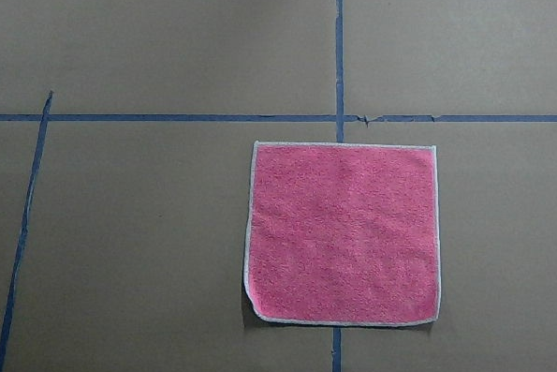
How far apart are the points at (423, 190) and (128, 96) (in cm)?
42.4
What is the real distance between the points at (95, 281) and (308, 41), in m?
0.43
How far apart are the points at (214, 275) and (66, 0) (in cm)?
47.9
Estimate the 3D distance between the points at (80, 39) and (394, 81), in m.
0.45
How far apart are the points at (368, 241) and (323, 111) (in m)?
0.20
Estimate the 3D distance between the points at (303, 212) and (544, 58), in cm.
41.1
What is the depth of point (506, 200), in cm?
85.5
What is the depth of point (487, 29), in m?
0.95
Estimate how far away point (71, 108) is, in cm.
89.6
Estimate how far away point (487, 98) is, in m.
0.91
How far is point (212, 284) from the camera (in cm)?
81.6
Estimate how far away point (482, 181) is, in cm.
86.4
